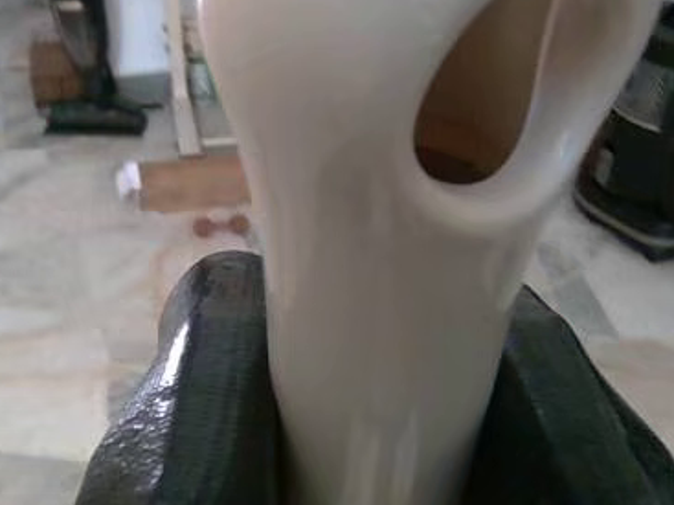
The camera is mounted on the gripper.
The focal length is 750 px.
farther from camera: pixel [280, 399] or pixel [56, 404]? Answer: Pixel [56, 404]
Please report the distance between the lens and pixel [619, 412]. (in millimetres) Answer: About 68 millimetres
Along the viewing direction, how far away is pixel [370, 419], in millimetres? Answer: About 63 millimetres
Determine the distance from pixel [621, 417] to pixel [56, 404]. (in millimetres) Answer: About 1103 millimetres
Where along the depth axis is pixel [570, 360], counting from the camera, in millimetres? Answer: About 72 millimetres
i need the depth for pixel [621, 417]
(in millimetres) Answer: About 68 millimetres
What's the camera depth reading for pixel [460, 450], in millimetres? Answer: About 69 millimetres
